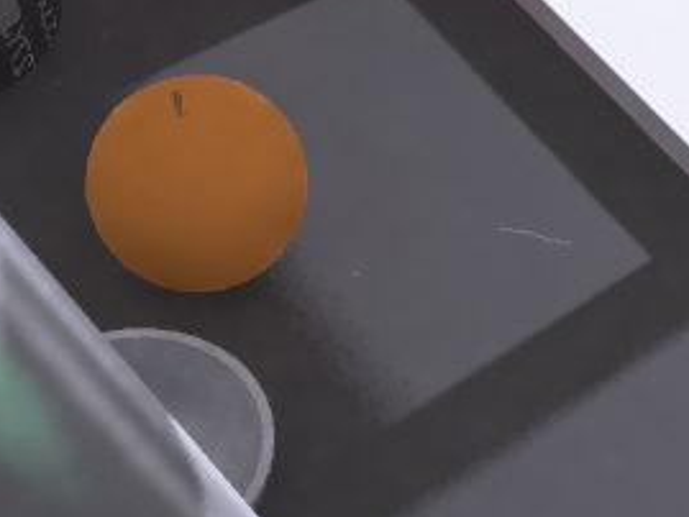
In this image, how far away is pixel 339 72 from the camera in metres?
0.84

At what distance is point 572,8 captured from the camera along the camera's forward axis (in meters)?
0.82

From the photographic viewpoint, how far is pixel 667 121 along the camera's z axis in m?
0.79

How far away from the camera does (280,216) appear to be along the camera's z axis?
753 mm

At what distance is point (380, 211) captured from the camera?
0.80 meters
